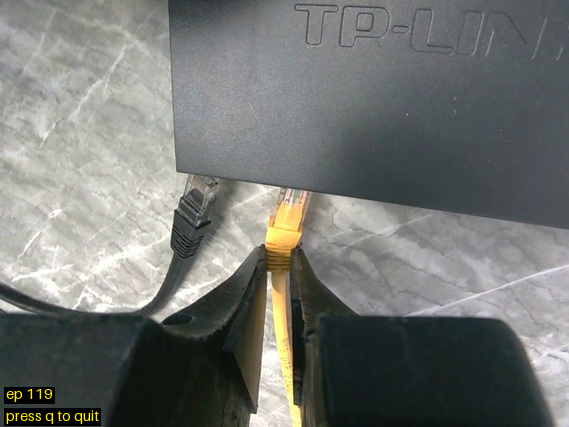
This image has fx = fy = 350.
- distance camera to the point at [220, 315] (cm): 7.6
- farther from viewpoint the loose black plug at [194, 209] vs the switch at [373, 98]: loose black plug
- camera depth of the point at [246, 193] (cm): 15.0
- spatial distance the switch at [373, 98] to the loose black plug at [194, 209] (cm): 8.0
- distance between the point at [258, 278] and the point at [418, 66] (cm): 7.4
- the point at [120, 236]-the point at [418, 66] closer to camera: point at [418, 66]
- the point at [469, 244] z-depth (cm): 13.4
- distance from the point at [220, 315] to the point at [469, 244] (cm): 10.2
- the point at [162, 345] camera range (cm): 3.5
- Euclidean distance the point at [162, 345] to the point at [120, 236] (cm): 15.9
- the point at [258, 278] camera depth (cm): 10.4
